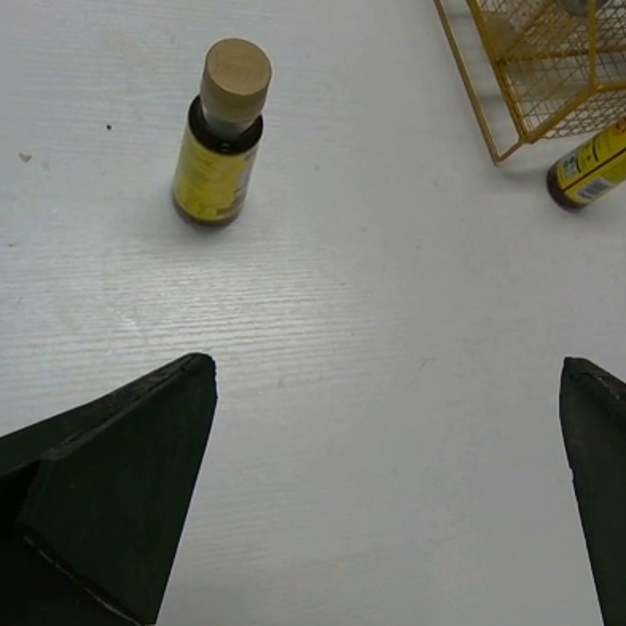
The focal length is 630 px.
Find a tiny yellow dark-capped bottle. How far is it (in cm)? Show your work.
Position in the image: (225, 112)
Endpoints: (187, 124), (259, 139)
Size in pixels = sqrt((259 - 187)^2 + (139 - 124)^2) = 74 px
Real size: about 3.4 cm
Distance from the camera = focal length * real size / size in pixels = 630 * 3.4 / 74 = 28.9 cm
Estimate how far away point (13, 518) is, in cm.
7.6
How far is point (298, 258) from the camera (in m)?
0.41
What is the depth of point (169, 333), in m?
0.37
